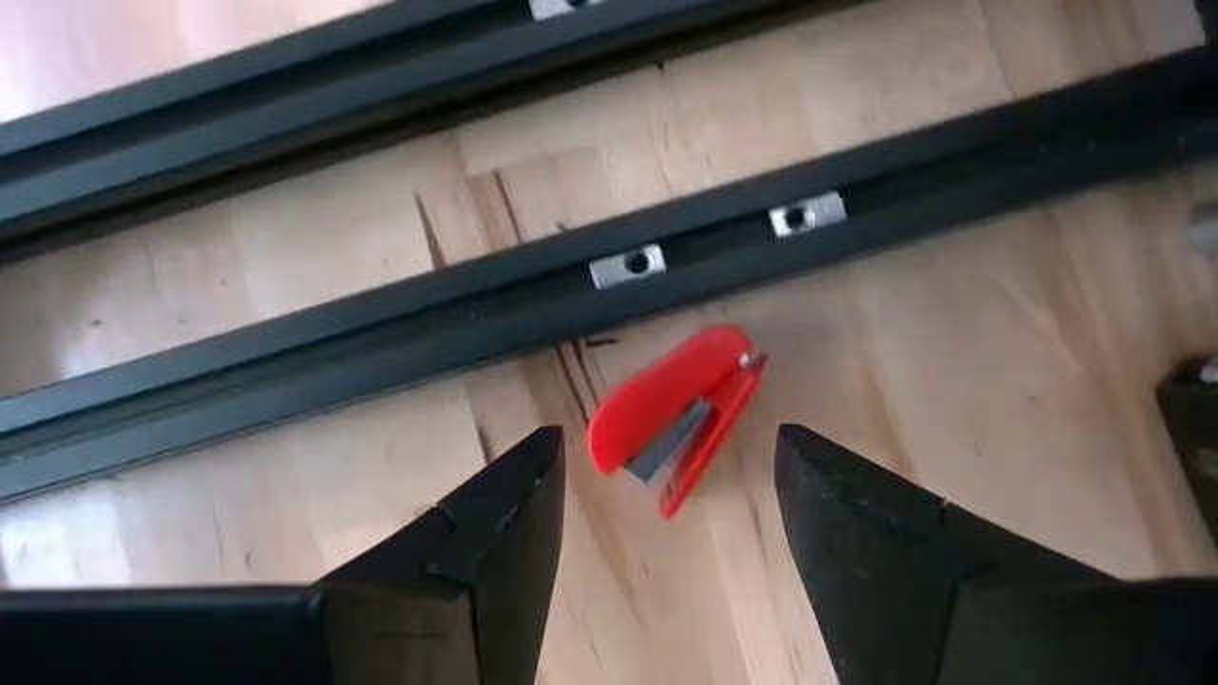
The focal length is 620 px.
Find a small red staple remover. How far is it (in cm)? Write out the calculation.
Position in the image: (661, 425)
Endpoints: (631, 471), (728, 325)
Size in pixels = sqrt((728 - 631)^2 + (471 - 325)^2) = 175 px
True size: about 3.5 cm
Distance = focal length * true size / size in pixels = 620 * 3.5 / 175 = 12.4 cm
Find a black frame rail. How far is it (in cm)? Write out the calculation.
Position in the image: (1127, 124)
Endpoints: (594, 226), (622, 323)
Size in pixels = sqrt((622 - 594)^2 + (323 - 226)^2) = 101 px
True size: about 2.0 cm
Distance = focal length * true size / size in pixels = 620 * 2.0 / 101 = 12.3 cm
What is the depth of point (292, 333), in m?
0.123
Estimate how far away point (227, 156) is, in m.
0.127
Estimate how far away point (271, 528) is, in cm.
14.1
